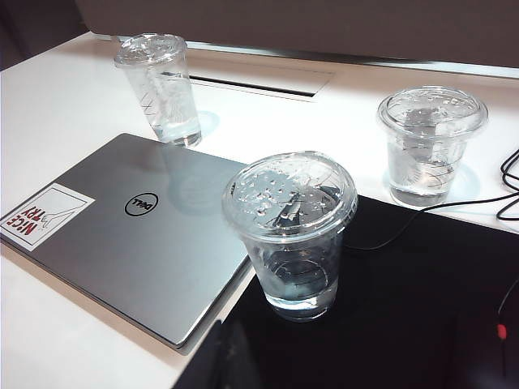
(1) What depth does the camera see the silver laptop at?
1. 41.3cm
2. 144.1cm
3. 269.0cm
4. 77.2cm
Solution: 1.
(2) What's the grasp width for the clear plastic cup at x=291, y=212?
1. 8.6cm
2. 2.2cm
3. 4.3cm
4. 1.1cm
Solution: 1.
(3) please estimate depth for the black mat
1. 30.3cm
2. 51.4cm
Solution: 1.
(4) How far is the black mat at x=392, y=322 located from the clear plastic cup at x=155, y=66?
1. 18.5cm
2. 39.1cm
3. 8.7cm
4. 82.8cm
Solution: 2.
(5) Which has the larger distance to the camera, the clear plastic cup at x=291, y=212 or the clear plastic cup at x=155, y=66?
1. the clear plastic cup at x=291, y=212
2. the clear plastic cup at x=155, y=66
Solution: 2.
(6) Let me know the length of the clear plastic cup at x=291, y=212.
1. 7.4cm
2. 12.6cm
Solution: 2.
